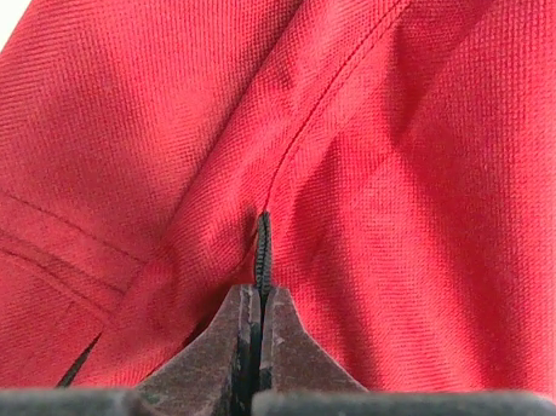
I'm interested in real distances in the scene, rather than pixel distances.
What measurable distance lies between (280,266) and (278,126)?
40mm

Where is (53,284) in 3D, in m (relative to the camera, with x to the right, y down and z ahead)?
(-0.063, 0.022, 0.146)

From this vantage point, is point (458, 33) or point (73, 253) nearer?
point (458, 33)

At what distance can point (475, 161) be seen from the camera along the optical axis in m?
0.13

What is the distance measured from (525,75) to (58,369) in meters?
0.14

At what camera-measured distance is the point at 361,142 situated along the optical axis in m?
0.14

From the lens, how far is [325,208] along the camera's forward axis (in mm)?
147

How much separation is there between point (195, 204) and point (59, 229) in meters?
0.04

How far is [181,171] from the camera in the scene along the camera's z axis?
144 mm

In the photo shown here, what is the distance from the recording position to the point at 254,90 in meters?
0.14

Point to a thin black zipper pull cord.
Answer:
(262, 253)

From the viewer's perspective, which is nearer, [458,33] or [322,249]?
[458,33]

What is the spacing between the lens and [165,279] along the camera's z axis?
144mm

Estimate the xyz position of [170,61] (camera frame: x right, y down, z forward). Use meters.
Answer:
(-0.028, -0.038, 0.136)

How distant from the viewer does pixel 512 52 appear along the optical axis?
11.7cm

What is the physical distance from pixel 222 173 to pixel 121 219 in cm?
3.2

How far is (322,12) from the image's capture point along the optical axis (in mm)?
132
